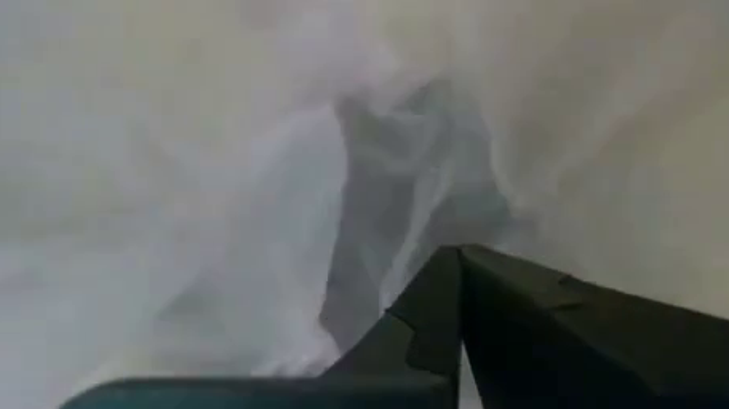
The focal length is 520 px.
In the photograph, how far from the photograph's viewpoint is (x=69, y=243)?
6.53 inches

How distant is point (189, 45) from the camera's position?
6.23 inches

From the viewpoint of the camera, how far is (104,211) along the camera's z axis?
0.538ft

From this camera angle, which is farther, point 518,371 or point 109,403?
point 518,371

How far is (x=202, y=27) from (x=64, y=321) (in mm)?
99

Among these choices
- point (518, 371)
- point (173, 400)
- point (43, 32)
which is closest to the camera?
point (173, 400)

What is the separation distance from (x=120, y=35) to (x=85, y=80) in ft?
0.057

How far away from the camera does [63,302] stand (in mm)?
166

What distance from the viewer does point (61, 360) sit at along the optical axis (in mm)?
166

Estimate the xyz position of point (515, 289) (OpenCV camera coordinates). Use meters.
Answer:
(0.024, 0.013, 0.079)

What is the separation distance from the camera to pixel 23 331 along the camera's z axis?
0.167 metres

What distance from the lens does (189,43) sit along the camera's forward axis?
0.158 metres

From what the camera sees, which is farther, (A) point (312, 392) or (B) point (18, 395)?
(B) point (18, 395)

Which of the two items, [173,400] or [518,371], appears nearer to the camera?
[173,400]

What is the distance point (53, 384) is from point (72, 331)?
1.7 centimetres

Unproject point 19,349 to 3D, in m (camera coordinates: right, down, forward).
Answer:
(-0.104, 0.043, 0.167)

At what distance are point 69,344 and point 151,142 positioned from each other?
2.60 inches

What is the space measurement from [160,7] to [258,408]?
0.152 metres

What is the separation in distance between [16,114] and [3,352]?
7.2 centimetres

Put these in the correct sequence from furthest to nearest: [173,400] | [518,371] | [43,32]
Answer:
[43,32] → [518,371] → [173,400]

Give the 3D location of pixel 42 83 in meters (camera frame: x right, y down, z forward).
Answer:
(-0.097, -0.037, 0.162)

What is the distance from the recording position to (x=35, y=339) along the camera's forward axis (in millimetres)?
167

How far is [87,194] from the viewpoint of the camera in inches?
6.44
